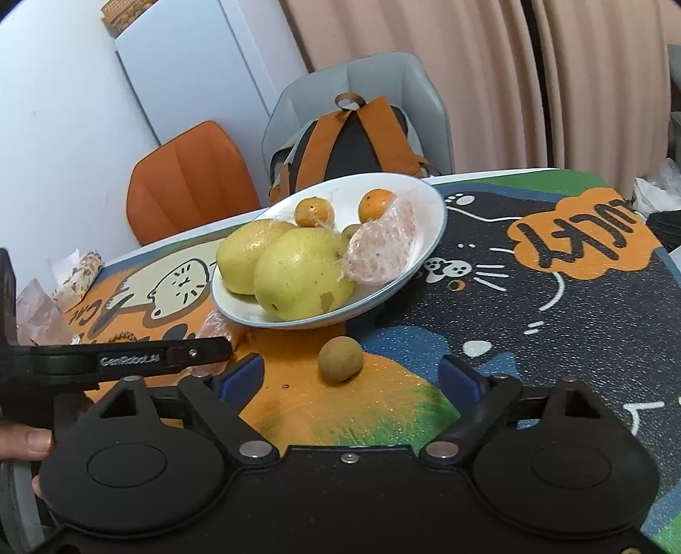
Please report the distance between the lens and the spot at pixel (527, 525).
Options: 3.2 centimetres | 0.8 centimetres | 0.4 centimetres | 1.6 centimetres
3.2 centimetres
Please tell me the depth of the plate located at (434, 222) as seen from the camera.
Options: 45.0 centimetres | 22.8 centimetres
22.8 centimetres
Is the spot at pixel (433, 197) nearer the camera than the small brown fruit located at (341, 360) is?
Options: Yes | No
No
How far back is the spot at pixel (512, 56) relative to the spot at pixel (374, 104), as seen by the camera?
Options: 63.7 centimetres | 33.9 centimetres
33.9 centimetres
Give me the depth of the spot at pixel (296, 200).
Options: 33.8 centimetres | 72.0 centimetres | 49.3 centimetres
33.8 centimetres
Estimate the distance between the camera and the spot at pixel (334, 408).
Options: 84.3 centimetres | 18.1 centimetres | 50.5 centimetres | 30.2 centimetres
18.1 centimetres
